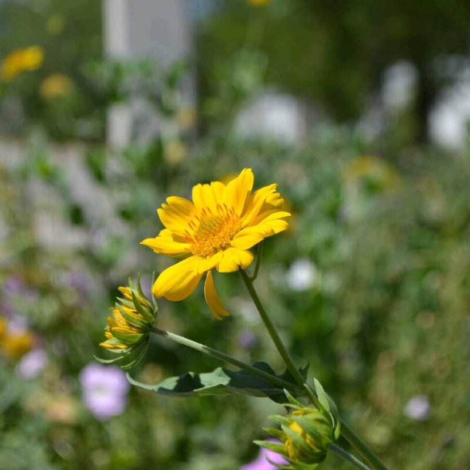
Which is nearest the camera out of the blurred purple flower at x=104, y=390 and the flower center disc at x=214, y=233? The flower center disc
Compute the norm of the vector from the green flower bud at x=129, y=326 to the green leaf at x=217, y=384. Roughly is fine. 1 inch
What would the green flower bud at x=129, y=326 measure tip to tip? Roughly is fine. 1 inch
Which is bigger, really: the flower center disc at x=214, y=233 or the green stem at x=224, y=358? The green stem
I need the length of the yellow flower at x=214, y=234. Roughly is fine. 2 inches
